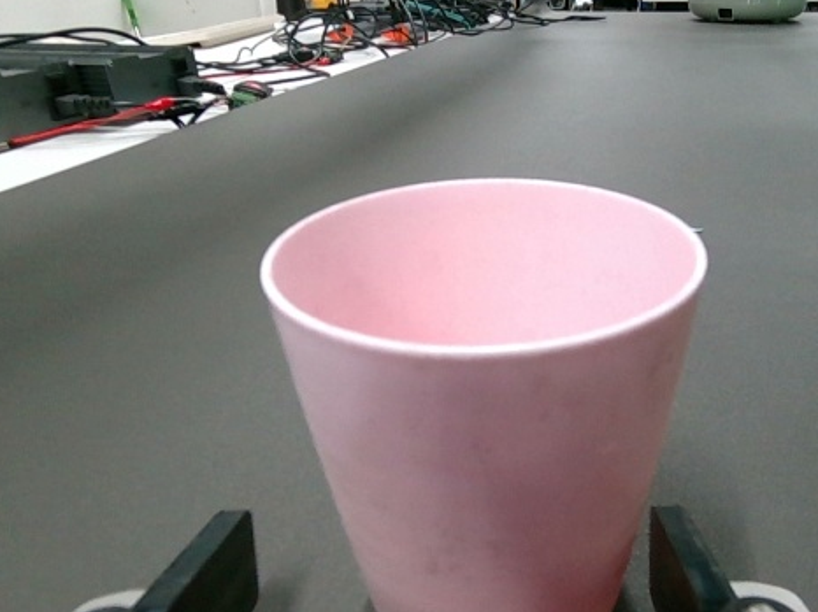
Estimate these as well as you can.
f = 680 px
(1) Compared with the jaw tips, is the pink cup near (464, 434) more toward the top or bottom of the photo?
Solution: The pink cup near (464, 434) is closer to the top edge than the jaw tips.
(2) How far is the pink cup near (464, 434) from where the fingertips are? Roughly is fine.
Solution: The pink cup near (464, 434) is 8cm away.
